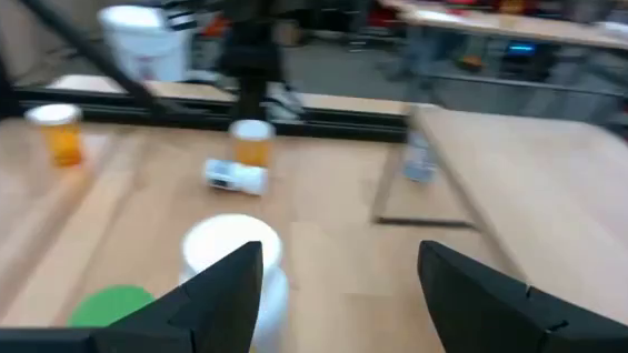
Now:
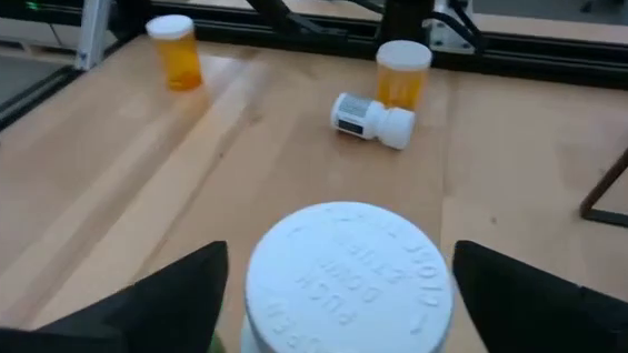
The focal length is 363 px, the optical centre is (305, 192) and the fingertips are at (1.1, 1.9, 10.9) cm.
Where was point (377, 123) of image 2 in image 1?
[239, 178]
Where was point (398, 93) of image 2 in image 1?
[250, 156]
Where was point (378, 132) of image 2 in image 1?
[241, 185]
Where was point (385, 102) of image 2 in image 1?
[242, 163]
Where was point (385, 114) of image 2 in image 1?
[244, 172]
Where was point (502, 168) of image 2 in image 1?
[328, 199]
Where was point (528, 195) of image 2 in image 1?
[344, 214]
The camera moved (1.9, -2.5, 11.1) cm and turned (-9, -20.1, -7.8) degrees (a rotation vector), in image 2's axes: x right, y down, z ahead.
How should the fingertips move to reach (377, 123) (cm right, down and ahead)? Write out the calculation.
Match in image 1: (239, 178)
Lens distortion: small
With the camera's turn undone = (239, 178) rotated by (9, 20.1, 7.8) degrees = (374, 119)
Disparity in y = 119 - 123 = -4 px, too small to triangulate
Estimated depth ≈ 30.7 cm
Right of the camera = (x - centre x) · depth / focal length = (377 - 305) · 30.7 / 363 = 6.1 cm
Down from the camera = (y - centre y) · depth / focal length = (123 - 192) · 30.7 / 363 = -5.8 cm
From the fingertips = (right, down, depth) - fingertips = (6.1, -5.8, 30.7) - (1.1, 1.9, 10.9) = (5.0, -7.7, 19.8) cm
Between the fingers? no
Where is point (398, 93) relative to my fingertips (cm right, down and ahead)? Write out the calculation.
Match in image 1: (250, 156)
Lens distortion: small
With the camera's turn undone = (250, 156) rotated by (9, 20.1, 7.8) degrees = (389, 97)
Disparity in x = 389 - 398 = -9 px, too small to triangulate
Estimated depth ≈ 31.8 cm
Right of the camera = (x - centre x) · depth / focal length = (398 - 305) · 31.8 / 363 = 8.1 cm
Down from the camera = (y - centre y) · depth / focal length = (93 - 192) · 31.8 / 363 = -8.7 cm
From the fingertips = (right, down, depth) - fingertips = (8.1, -8.7, 31.8) - (1.1, 1.9, 10.9) = (7.0, -10.6, 20.9) cm
Between the fingers? no
